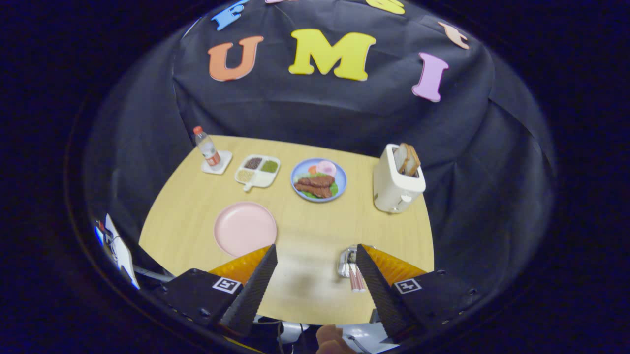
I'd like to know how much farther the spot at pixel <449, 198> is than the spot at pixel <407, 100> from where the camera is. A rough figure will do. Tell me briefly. Estimated 163mm.
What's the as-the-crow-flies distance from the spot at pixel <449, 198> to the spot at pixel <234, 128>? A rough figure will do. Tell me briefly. Just about 1364mm.
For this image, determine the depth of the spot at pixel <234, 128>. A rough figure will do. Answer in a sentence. I'd estimate 785mm.
